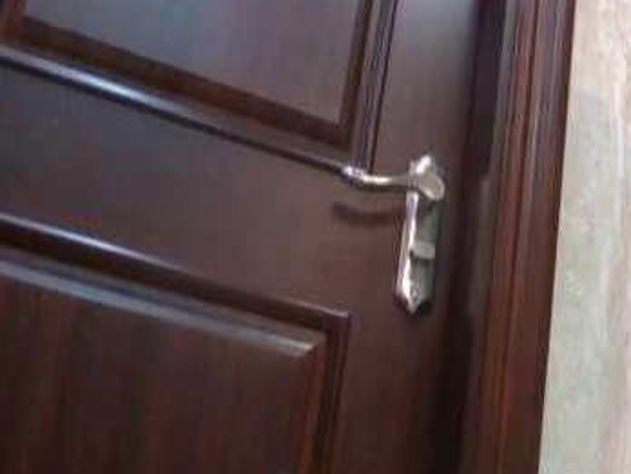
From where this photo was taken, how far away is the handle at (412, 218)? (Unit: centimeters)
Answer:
68.4 cm.
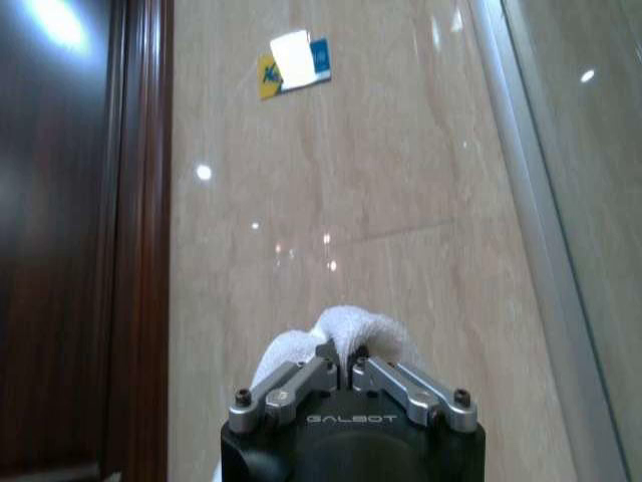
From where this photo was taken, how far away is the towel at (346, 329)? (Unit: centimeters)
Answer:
18.4 cm.
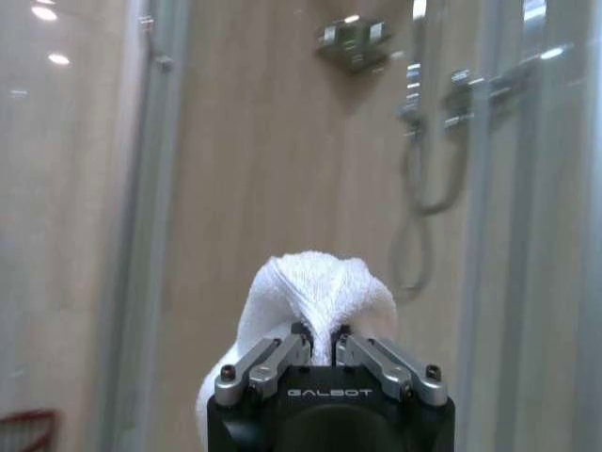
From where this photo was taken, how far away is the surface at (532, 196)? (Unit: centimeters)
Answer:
76.0 cm.
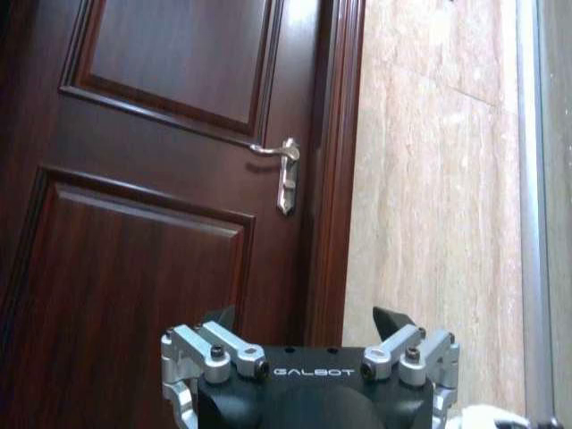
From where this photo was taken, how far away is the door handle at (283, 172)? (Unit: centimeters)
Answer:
70.2 cm.
